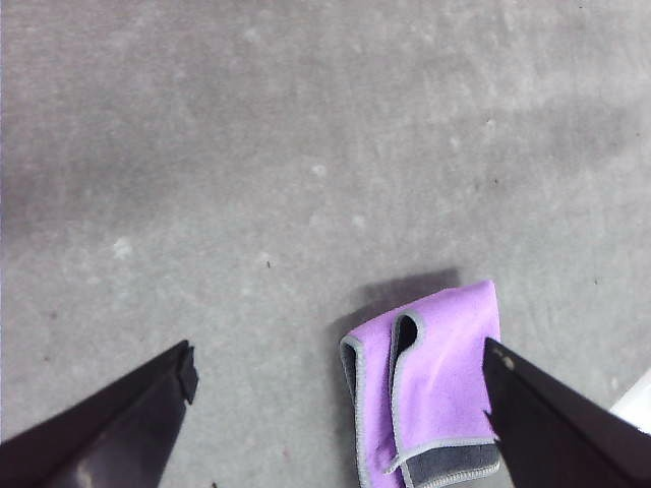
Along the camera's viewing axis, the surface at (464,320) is 33.4 centimetres out.
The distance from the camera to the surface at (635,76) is 52.7 centimetres.
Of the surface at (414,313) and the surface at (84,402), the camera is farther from the surface at (414,313).
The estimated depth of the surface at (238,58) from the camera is 27.7 centimetres.
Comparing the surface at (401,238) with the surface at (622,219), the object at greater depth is the surface at (622,219).
